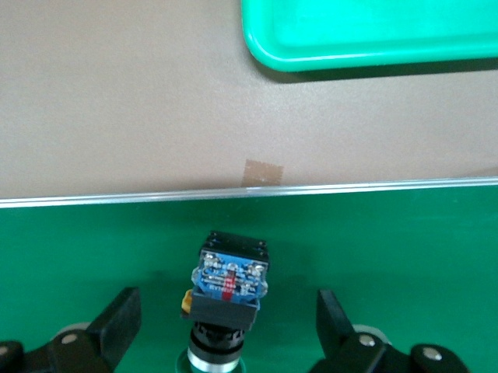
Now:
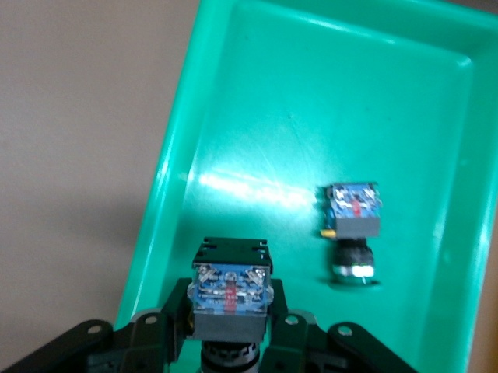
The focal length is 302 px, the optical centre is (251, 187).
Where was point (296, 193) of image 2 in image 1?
out of view
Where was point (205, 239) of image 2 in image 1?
moved
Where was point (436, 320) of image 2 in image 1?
out of view
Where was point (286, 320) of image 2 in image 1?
on the gripper
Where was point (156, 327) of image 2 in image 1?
on the gripper
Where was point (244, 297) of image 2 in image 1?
moved
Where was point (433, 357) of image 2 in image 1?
out of view
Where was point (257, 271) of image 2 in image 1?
moved
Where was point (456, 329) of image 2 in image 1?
out of view
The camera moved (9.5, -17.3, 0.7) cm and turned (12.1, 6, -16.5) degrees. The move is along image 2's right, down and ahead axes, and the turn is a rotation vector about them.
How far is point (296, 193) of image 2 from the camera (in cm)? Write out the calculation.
Match in image 1: out of view, so can't triangulate
Depth by eye ≈ 24.2 cm
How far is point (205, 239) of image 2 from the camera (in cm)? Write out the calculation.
Match in image 1: it moved, so can't triangulate
Depth by eye ≈ 15.7 cm
